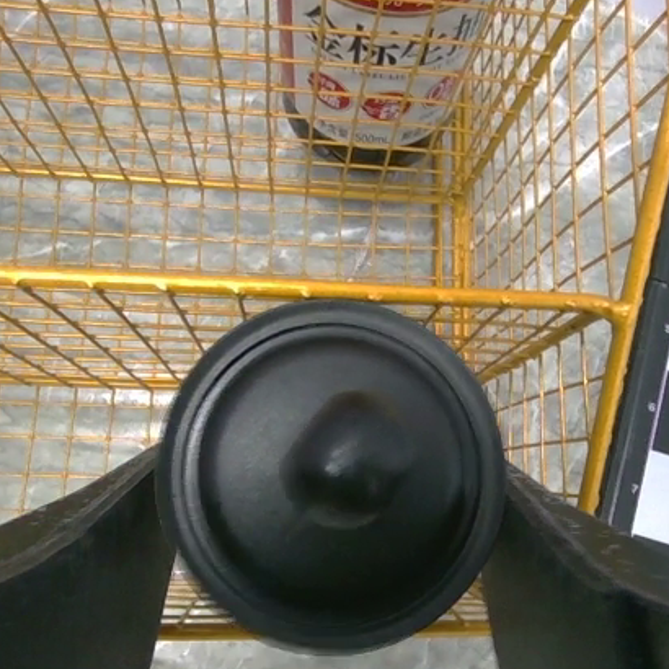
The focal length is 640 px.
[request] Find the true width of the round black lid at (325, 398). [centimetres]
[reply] Probably around 6.4 cm.
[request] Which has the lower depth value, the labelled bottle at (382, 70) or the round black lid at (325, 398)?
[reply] The nearer one is the round black lid.
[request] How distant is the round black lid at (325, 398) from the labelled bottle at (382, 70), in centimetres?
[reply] Approximately 10.7 cm.
